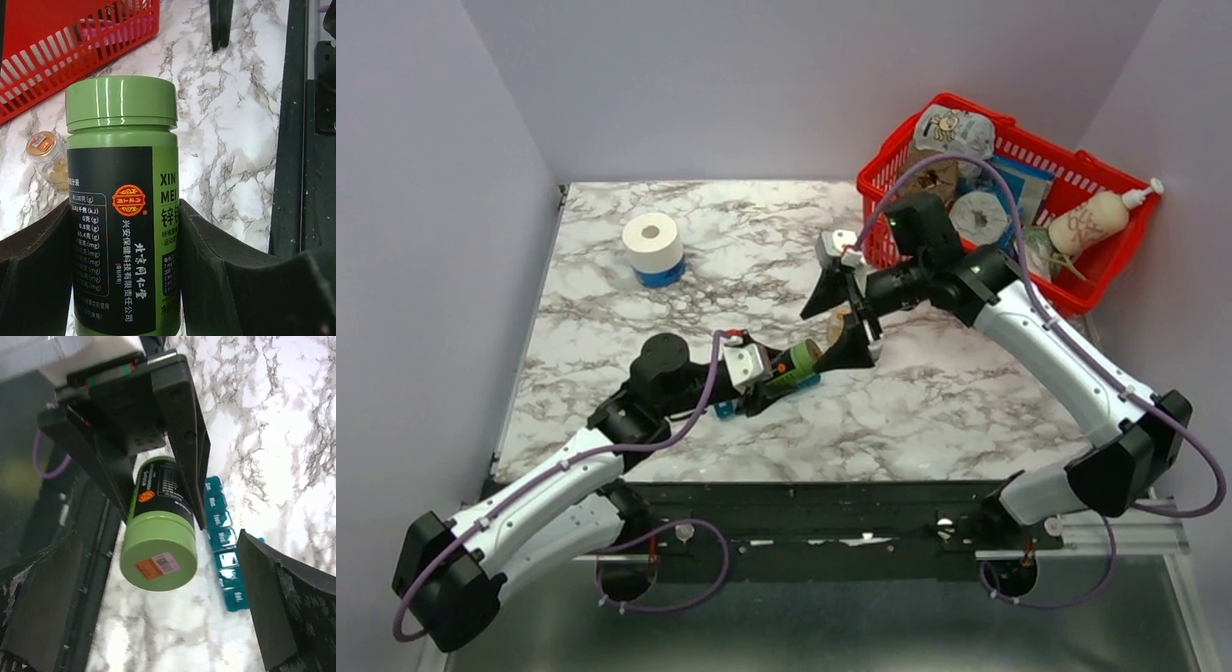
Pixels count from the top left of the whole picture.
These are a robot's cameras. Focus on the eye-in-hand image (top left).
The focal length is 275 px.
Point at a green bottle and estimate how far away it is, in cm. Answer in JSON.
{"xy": [122, 203], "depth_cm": 10.1}
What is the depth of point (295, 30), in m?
0.506
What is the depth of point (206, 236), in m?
0.091
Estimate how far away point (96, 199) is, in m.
0.103
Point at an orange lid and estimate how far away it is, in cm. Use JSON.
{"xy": [47, 155], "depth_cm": 32.5}
